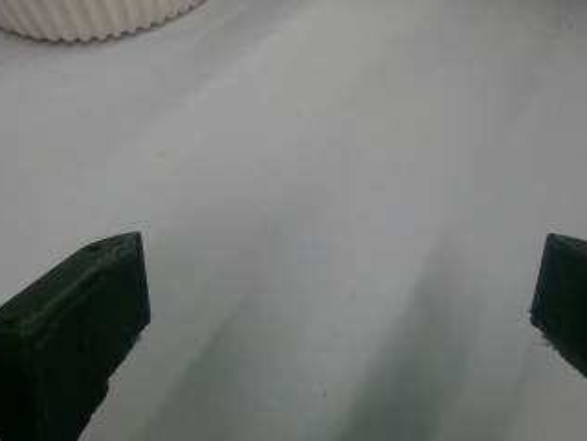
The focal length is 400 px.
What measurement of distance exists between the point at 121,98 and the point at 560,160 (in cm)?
19.3

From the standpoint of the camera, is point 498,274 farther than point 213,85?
No

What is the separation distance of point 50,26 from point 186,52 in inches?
2.35

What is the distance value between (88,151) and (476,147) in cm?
16.1

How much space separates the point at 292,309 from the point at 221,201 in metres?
0.050

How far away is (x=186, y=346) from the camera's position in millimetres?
122

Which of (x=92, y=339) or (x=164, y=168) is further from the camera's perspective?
(x=164, y=168)

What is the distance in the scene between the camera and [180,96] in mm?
178

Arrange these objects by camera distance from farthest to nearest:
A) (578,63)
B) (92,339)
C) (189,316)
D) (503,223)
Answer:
(578,63) → (503,223) → (189,316) → (92,339)

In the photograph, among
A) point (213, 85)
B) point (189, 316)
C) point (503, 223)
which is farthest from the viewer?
point (213, 85)

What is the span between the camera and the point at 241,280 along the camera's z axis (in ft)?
0.439

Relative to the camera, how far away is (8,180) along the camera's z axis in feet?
0.495

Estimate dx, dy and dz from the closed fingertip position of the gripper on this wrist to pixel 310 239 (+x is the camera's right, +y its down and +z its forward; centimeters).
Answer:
(-0.6, -0.1, 3.0)

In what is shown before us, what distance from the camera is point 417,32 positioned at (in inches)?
8.36

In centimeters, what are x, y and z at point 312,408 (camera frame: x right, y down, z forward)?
(0.6, 5.4, 11.4)

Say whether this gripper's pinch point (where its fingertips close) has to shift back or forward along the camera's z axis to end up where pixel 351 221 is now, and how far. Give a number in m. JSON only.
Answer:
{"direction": "forward", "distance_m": 0.035}

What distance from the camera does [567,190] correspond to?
0.160 m

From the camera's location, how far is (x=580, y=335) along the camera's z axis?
0.255 feet

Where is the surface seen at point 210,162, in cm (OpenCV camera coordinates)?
(-3.3, -2.3, 15.9)

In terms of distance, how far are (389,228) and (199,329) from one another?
0.247 feet

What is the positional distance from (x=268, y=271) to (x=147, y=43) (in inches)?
5.34

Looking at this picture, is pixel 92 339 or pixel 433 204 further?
pixel 433 204

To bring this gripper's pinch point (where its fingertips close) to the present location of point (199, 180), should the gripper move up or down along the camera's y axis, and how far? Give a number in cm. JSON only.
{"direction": "up", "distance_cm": 2.3}

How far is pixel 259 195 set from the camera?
0.152 metres

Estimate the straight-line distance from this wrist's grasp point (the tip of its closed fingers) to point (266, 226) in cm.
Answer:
3.9

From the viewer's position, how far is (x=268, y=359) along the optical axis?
0.396ft

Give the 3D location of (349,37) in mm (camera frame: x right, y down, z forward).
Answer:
(29, -95, 207)
